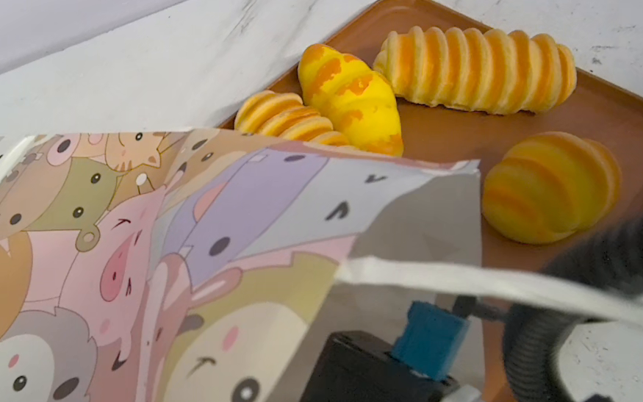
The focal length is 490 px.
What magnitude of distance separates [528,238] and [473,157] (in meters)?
0.079

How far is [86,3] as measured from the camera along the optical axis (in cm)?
47.9

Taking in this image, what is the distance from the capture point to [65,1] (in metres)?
0.462

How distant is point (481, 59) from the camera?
0.457 metres

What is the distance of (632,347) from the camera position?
14.99 inches

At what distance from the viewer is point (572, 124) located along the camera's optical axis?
1.611 feet

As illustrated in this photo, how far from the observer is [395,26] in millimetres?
540

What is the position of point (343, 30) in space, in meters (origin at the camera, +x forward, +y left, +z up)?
(0.513, -0.013, 0.147)

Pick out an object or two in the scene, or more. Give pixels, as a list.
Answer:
- paper bag [1,359]

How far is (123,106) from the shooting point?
0.427 m

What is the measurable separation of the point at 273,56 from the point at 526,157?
0.225 meters

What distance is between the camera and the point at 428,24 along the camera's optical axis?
1.796 feet

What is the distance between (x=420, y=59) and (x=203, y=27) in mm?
206

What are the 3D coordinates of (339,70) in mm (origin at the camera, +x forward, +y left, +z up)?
(432, -9, 95)

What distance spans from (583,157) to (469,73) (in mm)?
106
